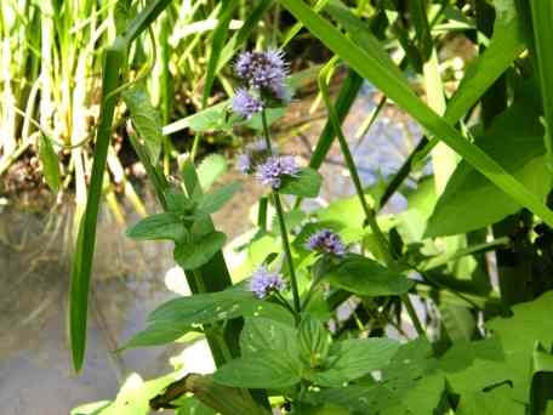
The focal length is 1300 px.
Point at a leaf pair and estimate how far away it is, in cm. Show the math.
Pixel: (301, 356)
Opposite edges: (214, 375), (395, 351)
Apparent span = sqrt((395 - 214)^2 + (375 - 351)^2) = 183 px
Real span ≈ 8.8 cm
Depth = focal length * real span / apparent span = 1300 * 8.8 / 183 = 62.5 cm
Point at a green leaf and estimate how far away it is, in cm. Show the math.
Pixel: (217, 308)
Opposite edges: (148, 317), (288, 311)
Apparent span = sqrt((288 - 148)^2 + (317 - 311)^2) = 140 px
Real span ≈ 6.8 cm
Depth = focal length * real span / apparent span = 1300 * 6.8 / 140 = 63.1 cm
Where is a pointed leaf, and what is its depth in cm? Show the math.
Pixel: (159, 228)
Opposite edges: (127, 231), (184, 227)
Apparent span = sqrt((184 - 127)^2 + (231 - 227)^2) = 57 px
Real span ≈ 2.8 cm
Depth = focal length * real span / apparent span = 1300 * 2.8 / 57 = 63.9 cm
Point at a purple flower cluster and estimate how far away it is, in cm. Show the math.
Pixel: (260, 80)
Opposite edges: (243, 115), (274, 50)
Apparent span = sqrt((274 - 243)^2 + (115 - 50)^2) = 72 px
Real span ≈ 3.5 cm
Depth = focal length * real span / apparent span = 1300 * 3.5 / 72 = 63.2 cm
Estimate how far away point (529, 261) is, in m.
0.86
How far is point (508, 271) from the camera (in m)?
0.87
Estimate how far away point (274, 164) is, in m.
0.64
